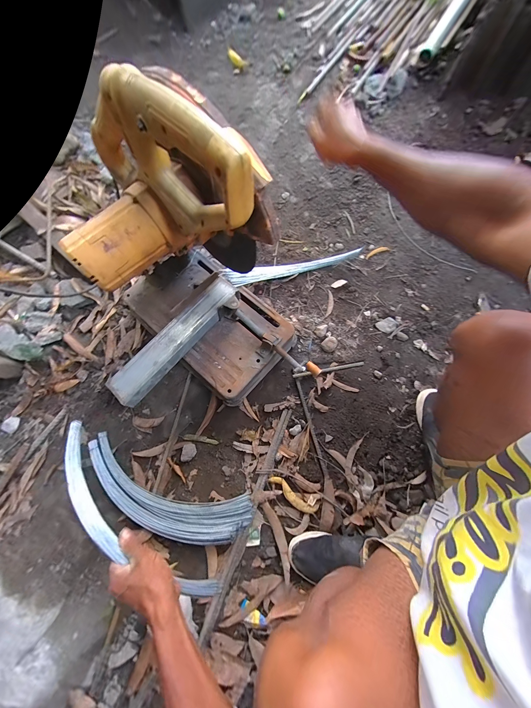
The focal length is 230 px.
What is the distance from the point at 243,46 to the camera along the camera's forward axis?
3.064ft

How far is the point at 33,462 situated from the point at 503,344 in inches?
40.19

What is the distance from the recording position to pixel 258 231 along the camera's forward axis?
375 mm

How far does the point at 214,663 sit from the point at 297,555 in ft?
0.845

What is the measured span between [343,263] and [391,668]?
81.0cm

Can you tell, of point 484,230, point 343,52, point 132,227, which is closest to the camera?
point 484,230

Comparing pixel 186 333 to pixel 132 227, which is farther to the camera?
pixel 186 333

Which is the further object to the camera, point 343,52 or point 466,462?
point 343,52

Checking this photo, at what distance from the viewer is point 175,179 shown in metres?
0.339

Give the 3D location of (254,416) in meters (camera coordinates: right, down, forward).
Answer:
(-0.029, 0.174, 0.650)

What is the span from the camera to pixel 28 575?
1.673 feet

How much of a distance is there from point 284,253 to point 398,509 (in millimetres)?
789

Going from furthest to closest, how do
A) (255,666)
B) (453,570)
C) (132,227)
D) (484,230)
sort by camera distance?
(255,666) > (132,227) > (484,230) > (453,570)

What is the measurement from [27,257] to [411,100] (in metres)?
1.330

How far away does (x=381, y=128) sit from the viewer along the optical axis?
2.732ft

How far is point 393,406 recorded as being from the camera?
64.2 cm

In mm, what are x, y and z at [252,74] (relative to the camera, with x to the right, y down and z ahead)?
(-51, -1089, 913)

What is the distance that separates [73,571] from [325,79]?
5.498 ft

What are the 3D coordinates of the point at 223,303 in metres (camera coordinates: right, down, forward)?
(-0.109, -0.130, 0.604)

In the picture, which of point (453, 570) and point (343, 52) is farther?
point (343, 52)

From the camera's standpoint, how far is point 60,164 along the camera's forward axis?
845 mm

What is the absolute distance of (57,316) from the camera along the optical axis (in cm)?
70.3

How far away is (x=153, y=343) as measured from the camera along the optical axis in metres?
0.580
